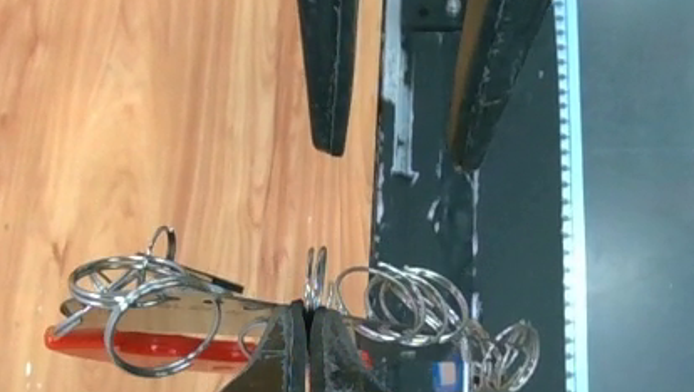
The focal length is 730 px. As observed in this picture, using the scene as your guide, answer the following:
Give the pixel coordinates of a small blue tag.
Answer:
[446,376]

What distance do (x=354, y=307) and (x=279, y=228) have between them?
0.232 feet

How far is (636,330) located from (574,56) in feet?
0.61

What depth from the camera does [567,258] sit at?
17.78 inches

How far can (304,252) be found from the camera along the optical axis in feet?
1.51

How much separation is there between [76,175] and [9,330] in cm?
11.1

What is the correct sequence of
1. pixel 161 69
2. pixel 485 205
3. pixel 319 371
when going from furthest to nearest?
pixel 161 69 > pixel 485 205 > pixel 319 371

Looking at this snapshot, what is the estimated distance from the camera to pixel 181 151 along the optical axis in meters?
0.49

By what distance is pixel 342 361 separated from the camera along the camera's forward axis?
111 millimetres

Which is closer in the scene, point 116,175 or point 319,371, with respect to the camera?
point 319,371

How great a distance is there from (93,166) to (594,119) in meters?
0.33

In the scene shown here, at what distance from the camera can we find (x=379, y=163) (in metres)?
0.48

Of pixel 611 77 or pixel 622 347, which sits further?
pixel 611 77

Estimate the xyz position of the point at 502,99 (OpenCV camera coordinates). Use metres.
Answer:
(0.026, -0.016, 0.123)

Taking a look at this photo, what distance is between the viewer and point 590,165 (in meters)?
0.47

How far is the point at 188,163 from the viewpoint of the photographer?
483 mm

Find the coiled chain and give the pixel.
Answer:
(413, 305)

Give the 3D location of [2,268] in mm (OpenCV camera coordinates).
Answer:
(-227, 48, 463)

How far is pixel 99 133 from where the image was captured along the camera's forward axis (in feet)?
1.61
